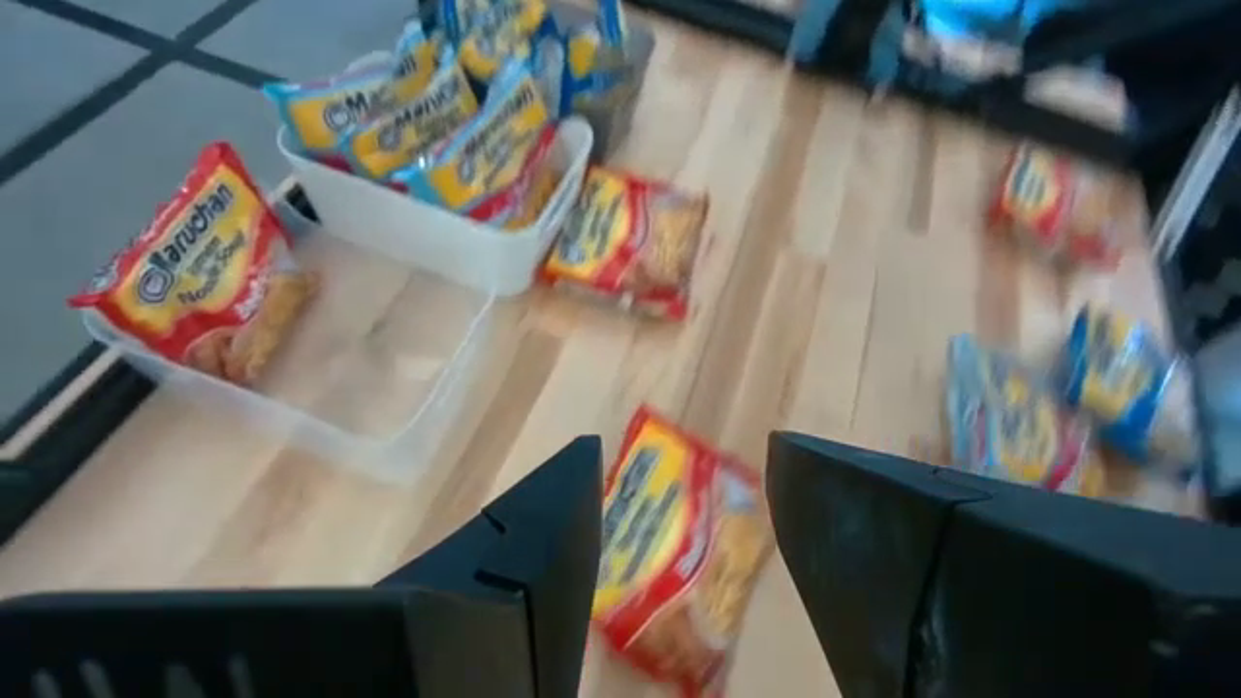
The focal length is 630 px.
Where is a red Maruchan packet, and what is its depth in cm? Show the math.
Position in the image: (200, 291)
Edge pixels: (149, 225), (279, 341)
Size in pixels = √((279 − 149)² + (341 − 225)²) = 174 px
Actual size ≈ 10.0 cm
Depth = focal length × actual size ÷ size in pixels = 630 × 10.0 ÷ 174 = 36.2 cm
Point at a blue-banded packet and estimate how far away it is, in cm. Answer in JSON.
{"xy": [1018, 439], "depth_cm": 41.6}
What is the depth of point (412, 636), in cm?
3.5
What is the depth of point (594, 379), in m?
0.458
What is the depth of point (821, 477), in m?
0.086
